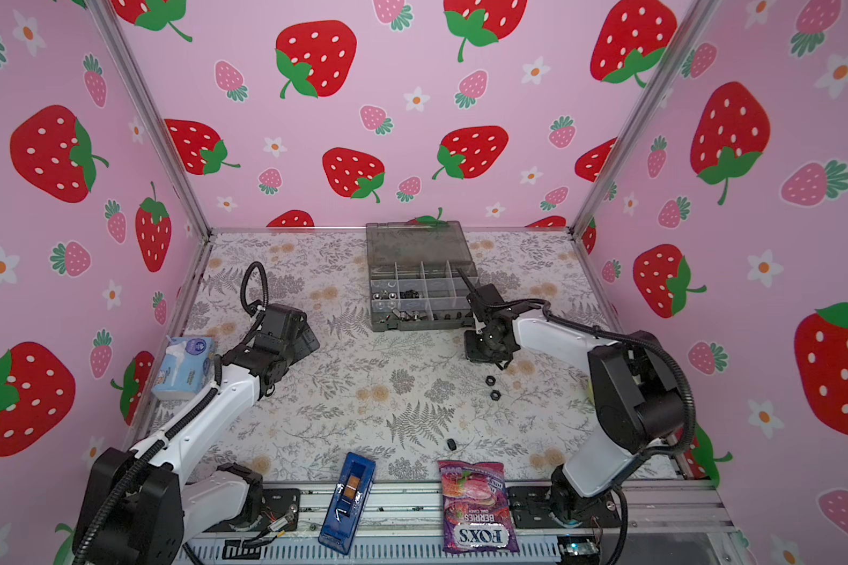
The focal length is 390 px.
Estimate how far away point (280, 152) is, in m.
1.066
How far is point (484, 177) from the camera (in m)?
1.128
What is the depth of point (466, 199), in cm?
118.8
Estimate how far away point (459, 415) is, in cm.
87.6
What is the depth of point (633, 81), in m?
0.920
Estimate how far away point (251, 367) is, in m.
0.589
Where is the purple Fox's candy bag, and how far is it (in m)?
(474, 506), 0.735 m
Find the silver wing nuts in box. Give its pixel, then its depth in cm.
(404, 317), 102.0 cm
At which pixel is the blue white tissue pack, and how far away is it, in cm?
(182, 370), 86.7 cm
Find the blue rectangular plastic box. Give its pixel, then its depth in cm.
(353, 486), 71.4 cm
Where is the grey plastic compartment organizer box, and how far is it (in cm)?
(420, 273), 112.3 cm
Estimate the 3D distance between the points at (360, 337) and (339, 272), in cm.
22.3
